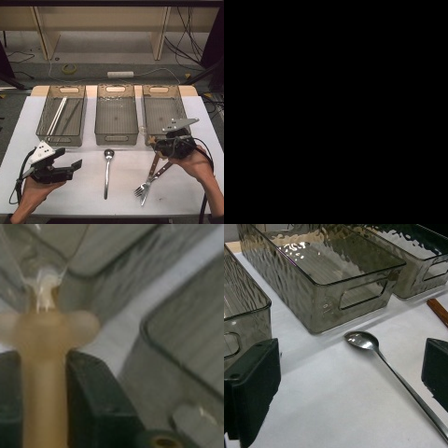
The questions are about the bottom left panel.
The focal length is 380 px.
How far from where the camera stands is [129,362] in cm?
19.5

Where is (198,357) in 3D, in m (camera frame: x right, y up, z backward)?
(0.051, -0.014, -0.263)

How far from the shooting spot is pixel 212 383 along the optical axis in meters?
0.26

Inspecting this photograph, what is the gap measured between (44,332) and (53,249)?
0.076ft

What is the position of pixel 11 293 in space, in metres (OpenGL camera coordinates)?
(-0.064, 0.027, -0.239)

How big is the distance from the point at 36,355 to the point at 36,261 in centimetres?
2.5

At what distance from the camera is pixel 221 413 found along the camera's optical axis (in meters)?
0.17

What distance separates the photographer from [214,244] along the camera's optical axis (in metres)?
0.32

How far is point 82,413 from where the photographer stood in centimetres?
8.0

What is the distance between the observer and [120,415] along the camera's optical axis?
0.249 feet

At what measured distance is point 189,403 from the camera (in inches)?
7.07

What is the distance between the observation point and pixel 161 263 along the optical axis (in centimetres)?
26.4

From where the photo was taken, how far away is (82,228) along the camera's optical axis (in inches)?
3.80

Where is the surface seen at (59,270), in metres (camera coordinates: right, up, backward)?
(-0.013, 0.016, -0.094)

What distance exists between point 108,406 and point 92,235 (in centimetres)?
24.2
